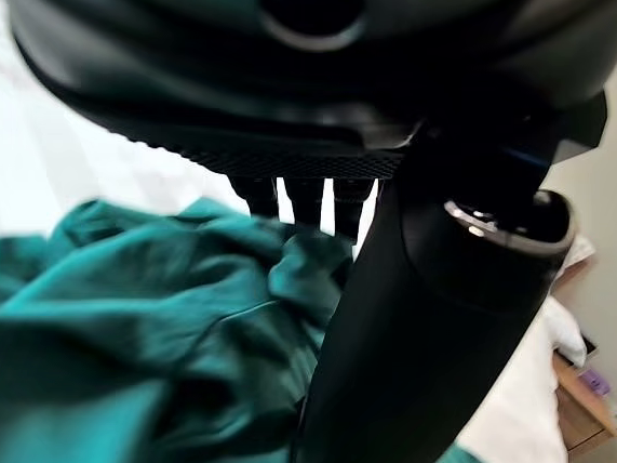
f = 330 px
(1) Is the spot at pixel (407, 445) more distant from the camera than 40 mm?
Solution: Yes
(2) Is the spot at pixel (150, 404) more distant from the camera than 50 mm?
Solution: Yes
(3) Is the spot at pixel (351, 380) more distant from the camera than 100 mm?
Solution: No
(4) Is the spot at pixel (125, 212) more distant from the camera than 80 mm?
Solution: Yes
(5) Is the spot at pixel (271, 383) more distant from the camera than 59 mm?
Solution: Yes
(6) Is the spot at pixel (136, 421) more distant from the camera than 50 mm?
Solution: Yes
